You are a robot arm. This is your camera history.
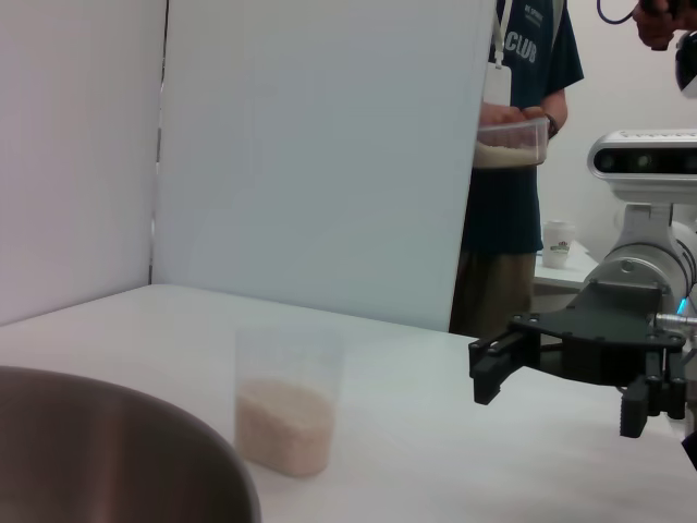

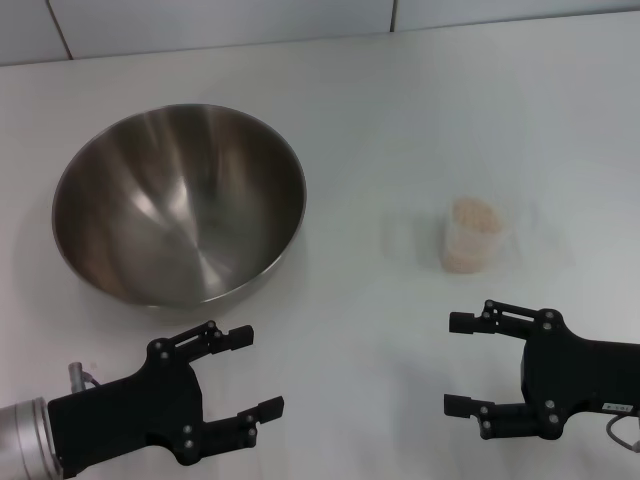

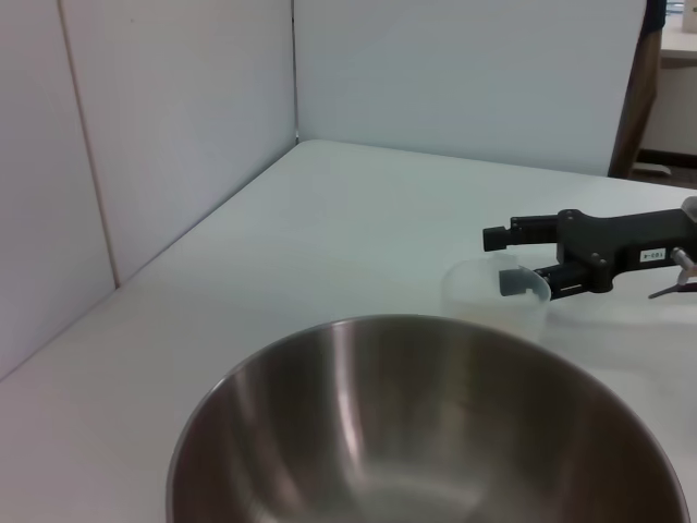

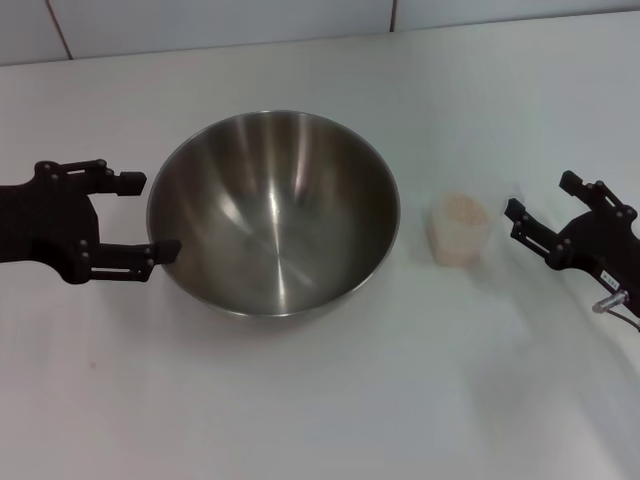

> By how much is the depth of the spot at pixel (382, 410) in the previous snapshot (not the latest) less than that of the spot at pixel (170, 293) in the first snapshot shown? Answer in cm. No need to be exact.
42 centimetres
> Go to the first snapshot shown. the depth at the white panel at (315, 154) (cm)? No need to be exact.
80 centimetres
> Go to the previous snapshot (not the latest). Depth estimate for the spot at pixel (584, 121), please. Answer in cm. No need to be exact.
76 centimetres
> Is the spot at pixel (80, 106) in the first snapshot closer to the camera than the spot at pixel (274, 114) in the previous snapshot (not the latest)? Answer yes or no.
Yes
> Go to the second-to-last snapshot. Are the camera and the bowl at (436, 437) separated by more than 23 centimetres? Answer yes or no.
Yes
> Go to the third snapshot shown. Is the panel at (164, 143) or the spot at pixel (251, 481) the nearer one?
The spot at pixel (251, 481)
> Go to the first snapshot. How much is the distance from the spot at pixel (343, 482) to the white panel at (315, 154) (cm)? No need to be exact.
48 centimetres
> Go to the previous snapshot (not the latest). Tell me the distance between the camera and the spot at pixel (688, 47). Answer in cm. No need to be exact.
144 centimetres
